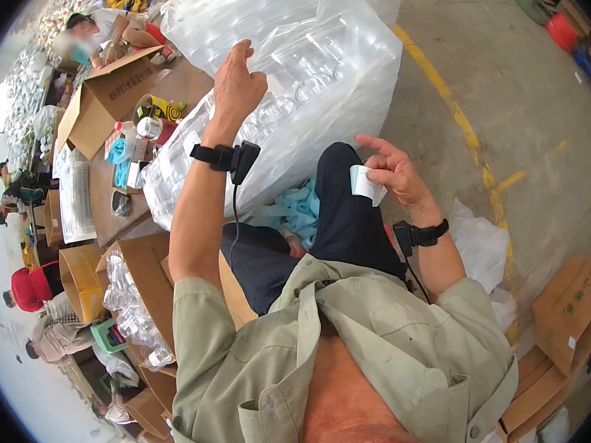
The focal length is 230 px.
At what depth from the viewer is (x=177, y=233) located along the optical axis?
11.66 inches

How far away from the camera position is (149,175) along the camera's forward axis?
0.51 m

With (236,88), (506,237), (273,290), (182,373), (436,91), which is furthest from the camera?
(436,91)

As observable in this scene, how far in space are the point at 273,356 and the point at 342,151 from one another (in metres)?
0.50

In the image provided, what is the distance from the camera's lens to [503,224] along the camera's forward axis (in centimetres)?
79.9

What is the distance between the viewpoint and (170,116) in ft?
2.31

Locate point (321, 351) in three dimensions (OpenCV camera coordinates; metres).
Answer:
(0.031, 0.165, 0.252)

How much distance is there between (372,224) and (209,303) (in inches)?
16.39

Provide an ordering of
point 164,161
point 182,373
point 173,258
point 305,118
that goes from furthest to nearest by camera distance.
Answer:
point 164,161 → point 305,118 → point 173,258 → point 182,373

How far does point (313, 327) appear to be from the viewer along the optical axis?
23.4 centimetres

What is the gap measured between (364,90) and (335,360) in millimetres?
540

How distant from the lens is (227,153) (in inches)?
12.04

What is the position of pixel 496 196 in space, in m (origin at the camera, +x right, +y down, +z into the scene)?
(1.018, -0.122, 0.811)

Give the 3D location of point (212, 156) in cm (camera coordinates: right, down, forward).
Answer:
(-11.4, -8.9, 28.9)

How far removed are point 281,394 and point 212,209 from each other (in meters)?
0.25

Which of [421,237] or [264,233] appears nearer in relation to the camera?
[421,237]

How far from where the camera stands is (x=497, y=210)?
81.8 cm

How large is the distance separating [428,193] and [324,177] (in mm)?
287

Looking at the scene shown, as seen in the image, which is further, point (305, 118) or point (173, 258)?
point (305, 118)

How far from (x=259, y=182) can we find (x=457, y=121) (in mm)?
1046

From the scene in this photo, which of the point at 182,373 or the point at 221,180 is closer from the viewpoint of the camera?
the point at 182,373

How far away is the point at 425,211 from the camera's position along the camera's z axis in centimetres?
36.6

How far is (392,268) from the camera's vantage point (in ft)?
1.80
